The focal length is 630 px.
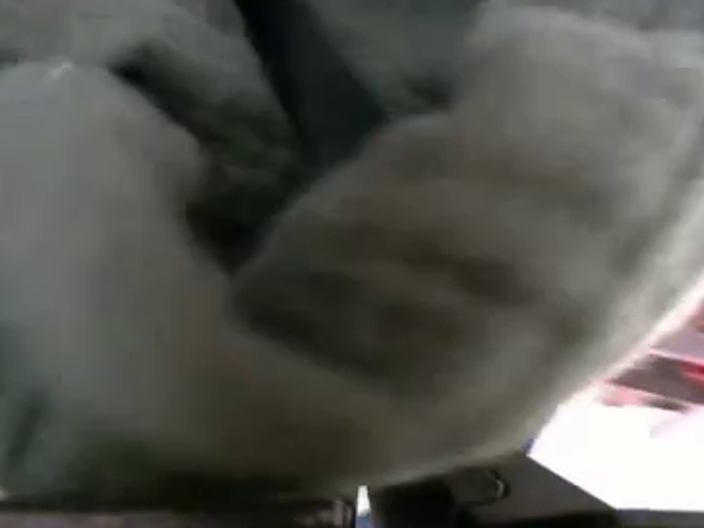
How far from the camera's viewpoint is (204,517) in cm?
3.4

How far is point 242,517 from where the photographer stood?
0.034 m

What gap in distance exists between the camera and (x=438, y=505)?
63 millimetres

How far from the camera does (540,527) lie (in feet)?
0.145

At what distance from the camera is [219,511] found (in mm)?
35

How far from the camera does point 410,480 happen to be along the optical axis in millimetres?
71

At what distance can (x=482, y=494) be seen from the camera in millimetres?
60
